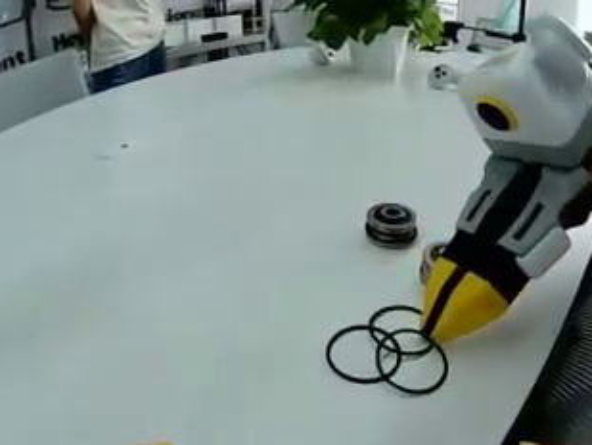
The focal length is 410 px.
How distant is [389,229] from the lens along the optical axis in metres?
0.306

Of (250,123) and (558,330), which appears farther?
(250,123)

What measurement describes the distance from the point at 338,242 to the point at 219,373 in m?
0.149

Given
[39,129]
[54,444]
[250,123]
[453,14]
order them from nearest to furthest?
[54,444], [250,123], [39,129], [453,14]

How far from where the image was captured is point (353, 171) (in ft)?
1.450

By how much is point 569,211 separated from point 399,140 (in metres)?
0.347

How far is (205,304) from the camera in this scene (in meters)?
0.272

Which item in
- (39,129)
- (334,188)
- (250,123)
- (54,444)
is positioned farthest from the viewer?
(39,129)

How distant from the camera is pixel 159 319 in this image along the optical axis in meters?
0.260

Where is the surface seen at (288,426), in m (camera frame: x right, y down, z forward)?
(-0.007, 0.103, 0.187)

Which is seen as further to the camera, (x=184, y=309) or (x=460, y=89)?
(x=184, y=309)

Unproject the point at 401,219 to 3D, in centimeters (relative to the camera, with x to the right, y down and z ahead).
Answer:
(8.3, -0.3, 31.3)

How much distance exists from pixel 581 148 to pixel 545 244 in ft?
0.192

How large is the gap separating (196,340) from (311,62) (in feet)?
3.384

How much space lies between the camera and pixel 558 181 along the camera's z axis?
193mm

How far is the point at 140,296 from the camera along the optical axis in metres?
0.281

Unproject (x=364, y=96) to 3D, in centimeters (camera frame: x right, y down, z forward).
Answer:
(12.5, -24.3, 74.1)

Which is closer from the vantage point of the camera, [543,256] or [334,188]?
[543,256]

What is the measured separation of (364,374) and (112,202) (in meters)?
0.337

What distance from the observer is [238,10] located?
2.808 meters

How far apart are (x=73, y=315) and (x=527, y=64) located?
1.112ft

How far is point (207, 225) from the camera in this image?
360 mm

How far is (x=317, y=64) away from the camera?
1078mm
